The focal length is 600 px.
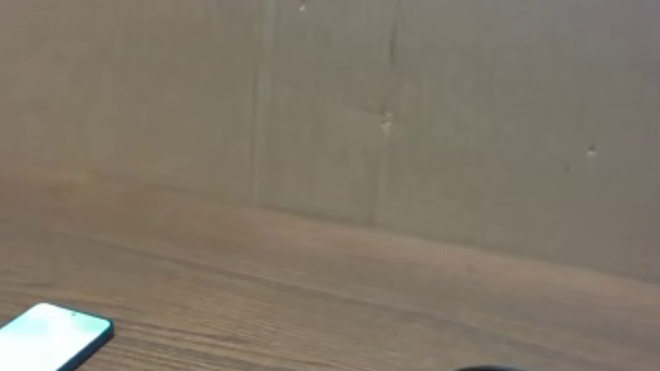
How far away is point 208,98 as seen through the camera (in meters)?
0.69

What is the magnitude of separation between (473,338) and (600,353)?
94 millimetres

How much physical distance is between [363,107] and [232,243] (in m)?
0.20

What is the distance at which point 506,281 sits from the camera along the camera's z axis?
563 mm

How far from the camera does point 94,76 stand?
72.8 cm

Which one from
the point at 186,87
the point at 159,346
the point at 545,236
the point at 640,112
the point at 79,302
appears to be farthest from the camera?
the point at 186,87

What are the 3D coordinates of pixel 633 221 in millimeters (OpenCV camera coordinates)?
(280, 35, 581)

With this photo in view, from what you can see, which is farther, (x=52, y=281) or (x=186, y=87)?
(x=186, y=87)

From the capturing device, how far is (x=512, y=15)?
57.1cm

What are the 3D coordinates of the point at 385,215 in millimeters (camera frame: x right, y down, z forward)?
(58, 34, 656)

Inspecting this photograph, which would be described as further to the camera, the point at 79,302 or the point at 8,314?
the point at 79,302

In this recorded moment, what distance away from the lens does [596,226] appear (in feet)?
1.95

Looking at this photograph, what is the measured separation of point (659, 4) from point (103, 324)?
519mm

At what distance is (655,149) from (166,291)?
0.45 m

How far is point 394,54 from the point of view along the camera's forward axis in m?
0.61

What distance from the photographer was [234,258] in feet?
1.86

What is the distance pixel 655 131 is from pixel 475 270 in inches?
7.74

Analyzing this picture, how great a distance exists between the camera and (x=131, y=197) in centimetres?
70.1

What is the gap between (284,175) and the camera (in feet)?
2.23

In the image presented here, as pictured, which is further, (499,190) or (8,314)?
(499,190)

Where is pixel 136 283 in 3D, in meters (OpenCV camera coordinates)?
(-0.170, 0.086, 0.505)

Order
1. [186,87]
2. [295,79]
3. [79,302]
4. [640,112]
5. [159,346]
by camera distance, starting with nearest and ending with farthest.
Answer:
1. [159,346]
2. [79,302]
3. [640,112]
4. [295,79]
5. [186,87]

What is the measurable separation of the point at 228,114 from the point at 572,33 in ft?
1.17
